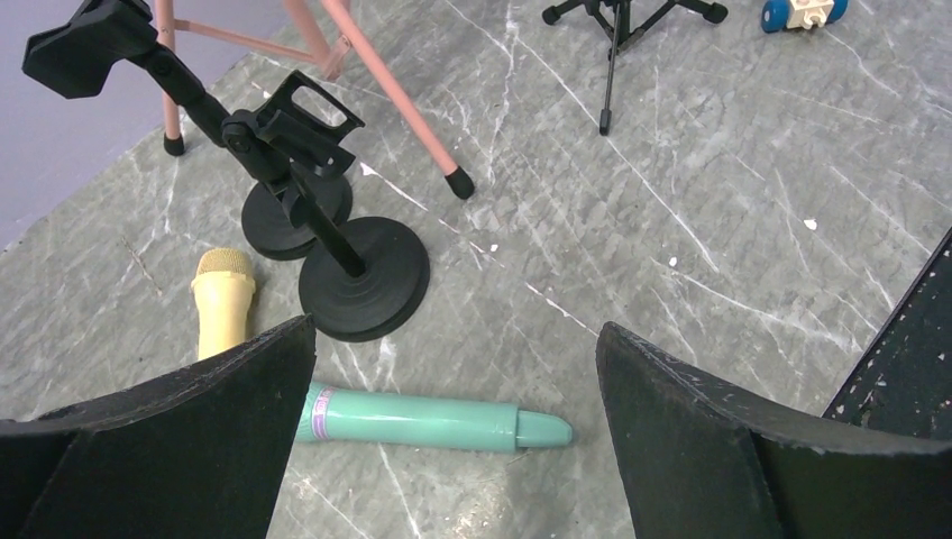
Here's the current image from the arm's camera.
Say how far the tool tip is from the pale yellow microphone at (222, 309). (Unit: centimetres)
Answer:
31.6 cm.
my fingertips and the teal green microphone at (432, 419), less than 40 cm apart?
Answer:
Yes.
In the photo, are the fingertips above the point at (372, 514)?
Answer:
Yes.
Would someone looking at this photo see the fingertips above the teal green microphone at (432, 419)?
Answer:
Yes.
